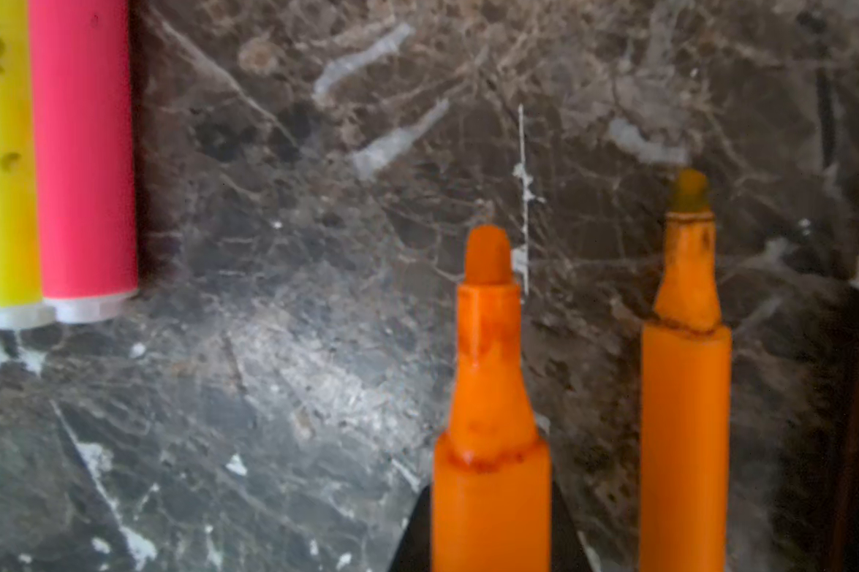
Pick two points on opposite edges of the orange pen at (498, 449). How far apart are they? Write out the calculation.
Real size ≈ 1.5 cm
Endpoints: (435, 449), (547, 450)
Size in the image = √((547 - 435)² + (450 - 449)²) = 112 px
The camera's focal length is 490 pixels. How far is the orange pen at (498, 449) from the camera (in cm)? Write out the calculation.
Depth = focal length × real size / size in the image = 490 × 1.5 / 112 = 6.6 cm
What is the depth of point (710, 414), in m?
0.09
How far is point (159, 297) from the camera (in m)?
0.11
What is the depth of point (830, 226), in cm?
9.1
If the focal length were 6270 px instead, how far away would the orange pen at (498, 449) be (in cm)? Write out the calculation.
Depth = focal length × real size / size in the image = 6270 × 1.5 / 112 = 84.0 cm
